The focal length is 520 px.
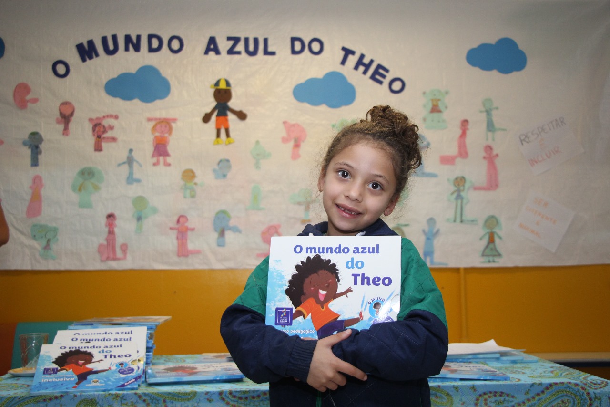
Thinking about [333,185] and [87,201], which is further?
[87,201]

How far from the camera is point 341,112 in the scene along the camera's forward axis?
2.63m

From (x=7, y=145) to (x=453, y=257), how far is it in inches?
88.6

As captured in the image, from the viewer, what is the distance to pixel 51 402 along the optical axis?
4.08 ft

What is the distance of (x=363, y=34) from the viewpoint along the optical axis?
8.75ft

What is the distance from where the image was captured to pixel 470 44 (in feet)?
8.84

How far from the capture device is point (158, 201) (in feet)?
8.39

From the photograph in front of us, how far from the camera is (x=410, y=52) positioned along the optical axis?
2672 mm

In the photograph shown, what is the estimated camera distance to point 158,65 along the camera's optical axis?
2600 mm

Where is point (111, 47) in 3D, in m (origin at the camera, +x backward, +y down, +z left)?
(-2.60, -0.77, 0.96)

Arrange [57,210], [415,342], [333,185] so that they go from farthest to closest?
[57,210], [333,185], [415,342]

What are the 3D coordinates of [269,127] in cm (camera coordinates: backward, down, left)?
(-261, -38, 18)

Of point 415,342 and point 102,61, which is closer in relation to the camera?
point 415,342

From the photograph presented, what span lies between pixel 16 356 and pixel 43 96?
1.22m

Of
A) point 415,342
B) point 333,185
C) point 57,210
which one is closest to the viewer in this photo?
point 415,342

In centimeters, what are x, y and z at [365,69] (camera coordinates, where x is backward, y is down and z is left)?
(-265, -68, -31)

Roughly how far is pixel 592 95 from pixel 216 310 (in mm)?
2217

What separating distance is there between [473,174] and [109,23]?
6.48ft

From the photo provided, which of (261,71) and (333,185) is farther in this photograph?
(261,71)

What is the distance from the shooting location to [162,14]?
2613 millimetres

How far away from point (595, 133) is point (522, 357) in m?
1.60

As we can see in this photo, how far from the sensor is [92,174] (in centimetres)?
254

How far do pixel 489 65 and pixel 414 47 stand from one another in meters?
0.40
